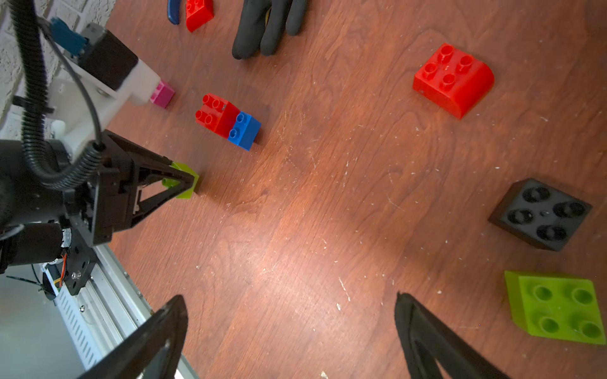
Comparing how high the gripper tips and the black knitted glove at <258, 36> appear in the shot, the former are lower.
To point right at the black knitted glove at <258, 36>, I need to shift 0.044 meters left and 0.124 meters up.
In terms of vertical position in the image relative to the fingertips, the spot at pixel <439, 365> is further down.
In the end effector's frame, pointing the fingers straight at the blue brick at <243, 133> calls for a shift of 0.051 meters left and 0.037 meters up.
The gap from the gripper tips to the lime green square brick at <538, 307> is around 0.150 meters.
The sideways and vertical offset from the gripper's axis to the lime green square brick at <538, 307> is 0.145 meters right and 0.029 meters down.
